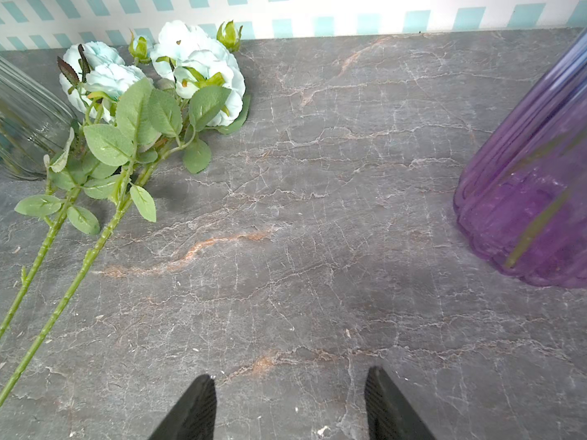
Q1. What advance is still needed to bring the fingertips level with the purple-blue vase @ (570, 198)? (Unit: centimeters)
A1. 8.2 cm

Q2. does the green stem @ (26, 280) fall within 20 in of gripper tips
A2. yes

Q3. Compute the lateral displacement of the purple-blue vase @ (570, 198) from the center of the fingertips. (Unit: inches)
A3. right 6.1 in

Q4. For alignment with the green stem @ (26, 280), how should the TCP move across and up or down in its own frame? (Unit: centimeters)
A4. left 25.0 cm and down 6.4 cm

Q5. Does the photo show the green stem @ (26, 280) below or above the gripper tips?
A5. above

